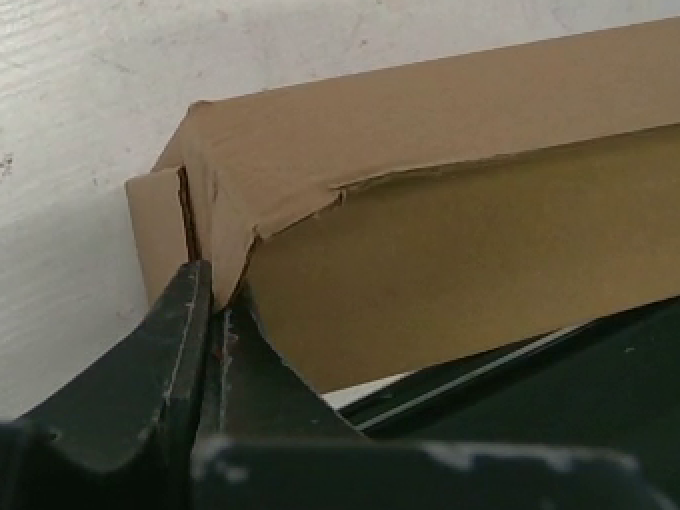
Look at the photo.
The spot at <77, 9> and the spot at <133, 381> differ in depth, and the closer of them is the spot at <133, 381>.
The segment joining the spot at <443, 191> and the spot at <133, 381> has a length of 11.3 centimetres.
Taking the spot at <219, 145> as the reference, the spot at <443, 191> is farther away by 4.7 centimetres.
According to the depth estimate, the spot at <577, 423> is 30.5 centimetres from the camera.
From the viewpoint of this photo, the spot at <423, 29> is 26.1 centimetres away.
